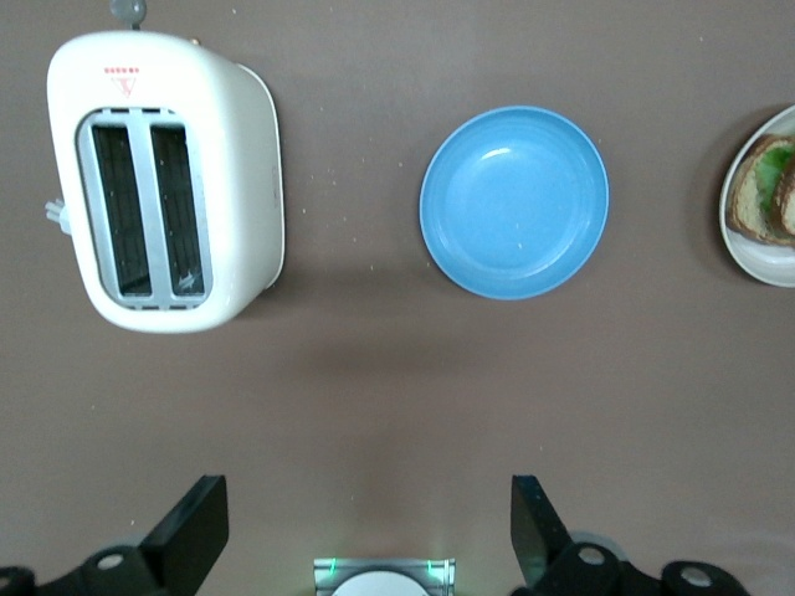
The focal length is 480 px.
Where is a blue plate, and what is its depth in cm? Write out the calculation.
Location: (514, 195)
Opposite edges: (514, 107), (514, 298)
Size in the image = 298 - 107 = 191 px
Physical size ≈ 19.9 cm
Distance from the camera = focal length * physical size / size in the image = 480 * 19.9 / 191 = 50.0 cm
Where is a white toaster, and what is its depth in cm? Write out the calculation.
Location: (167, 129)
Opposite edges: (164, 34), (167, 331)
Size in the image = sqrt((167 - 164)^2 + (331 - 34)^2) = 297 px
Physical size ≈ 21.6 cm
Distance from the camera = focal length * physical size / size in the image = 480 * 21.6 / 297 = 34.9 cm
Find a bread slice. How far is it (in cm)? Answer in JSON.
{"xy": [747, 216], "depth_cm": 51.4}
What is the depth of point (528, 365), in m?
0.58
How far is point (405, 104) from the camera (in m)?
0.49
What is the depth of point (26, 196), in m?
0.51
